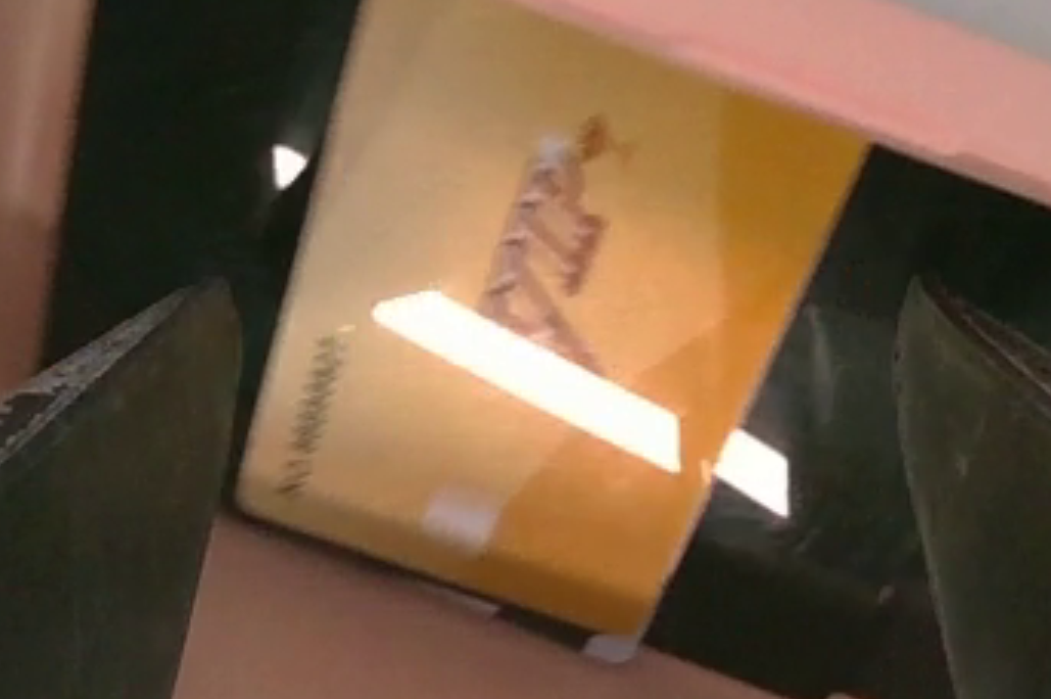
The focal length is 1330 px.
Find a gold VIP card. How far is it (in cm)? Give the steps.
Position in the image: (577, 206)
Opposite edges: (309, 232), (751, 396)
Span in the image = sqrt((751 - 309)^2 + (396 - 232)^2) = 471 px
Actual span: about 5.5 cm
Distance from the camera = focal length * actual span / span in the image = 1330 * 5.5 / 471 = 15.5 cm
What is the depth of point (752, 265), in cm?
14.7
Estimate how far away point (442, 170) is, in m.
0.146
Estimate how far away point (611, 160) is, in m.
0.143
